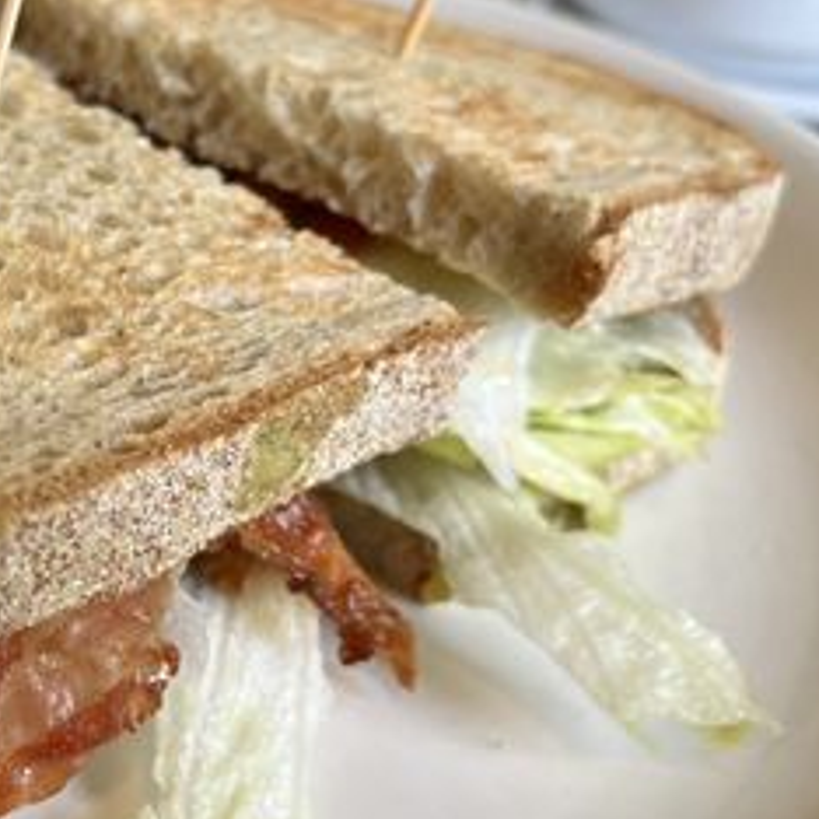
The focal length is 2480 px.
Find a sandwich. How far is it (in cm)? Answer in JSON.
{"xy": [29, 446], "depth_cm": 27.8}
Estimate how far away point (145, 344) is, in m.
0.298
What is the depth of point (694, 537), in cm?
33.3
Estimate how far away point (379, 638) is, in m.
0.310
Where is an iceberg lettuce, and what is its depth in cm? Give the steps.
Pixel: (561, 596)
Edges: (369, 463), (750, 726)
Size in the image = √((750 - 369)² + (726 - 463)²) = 463 px
Physical size ≈ 5.8 cm
Distance = focal length × physical size / size in the image = 2480 × 5.8 / 463 = 31.1 cm
